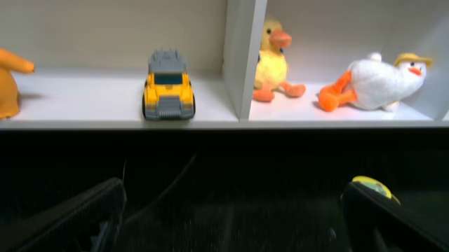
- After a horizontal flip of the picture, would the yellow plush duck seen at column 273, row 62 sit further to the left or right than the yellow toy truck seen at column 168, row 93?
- left
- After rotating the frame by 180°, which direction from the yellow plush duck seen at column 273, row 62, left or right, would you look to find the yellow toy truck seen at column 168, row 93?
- right
